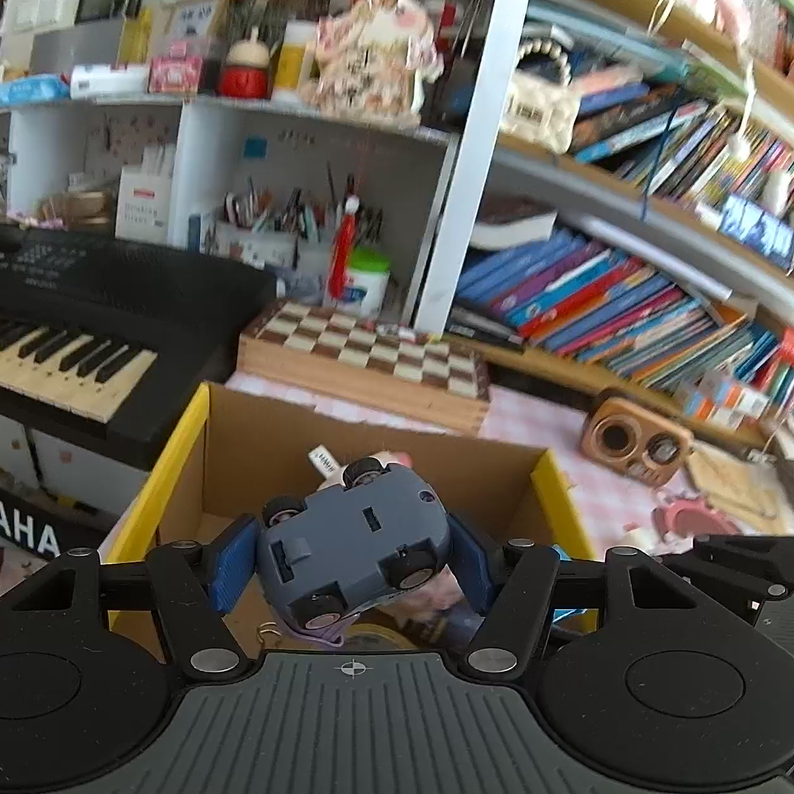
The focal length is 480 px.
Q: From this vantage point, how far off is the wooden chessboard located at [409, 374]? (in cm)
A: 51.3 cm
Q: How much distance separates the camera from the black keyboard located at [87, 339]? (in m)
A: 0.492 m
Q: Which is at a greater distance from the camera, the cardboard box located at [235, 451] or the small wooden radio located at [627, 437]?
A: the small wooden radio
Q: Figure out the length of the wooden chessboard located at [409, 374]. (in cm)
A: 28.1 cm
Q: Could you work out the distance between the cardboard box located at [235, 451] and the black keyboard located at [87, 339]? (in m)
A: 0.315 m
